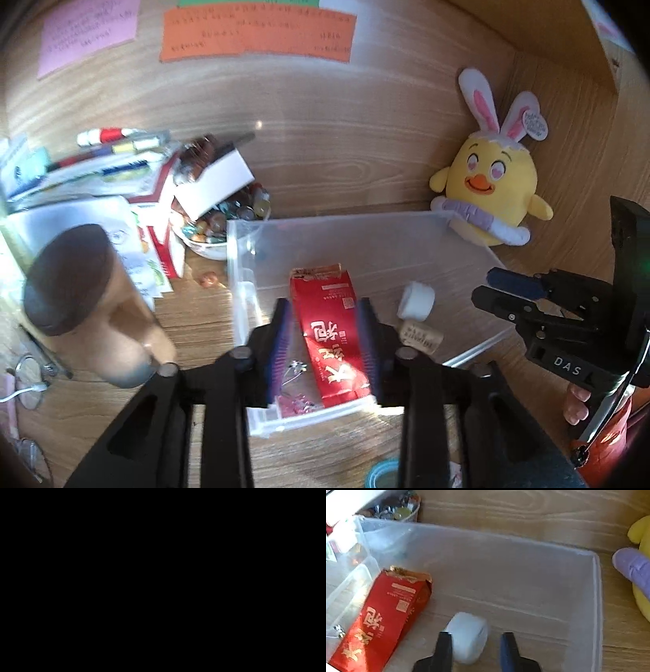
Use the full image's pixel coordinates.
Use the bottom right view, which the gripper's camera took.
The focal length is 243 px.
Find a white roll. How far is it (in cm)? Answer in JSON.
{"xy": [468, 636], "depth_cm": 17.2}
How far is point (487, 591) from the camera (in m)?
0.248
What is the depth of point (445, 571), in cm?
25.2
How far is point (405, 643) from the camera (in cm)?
21.2
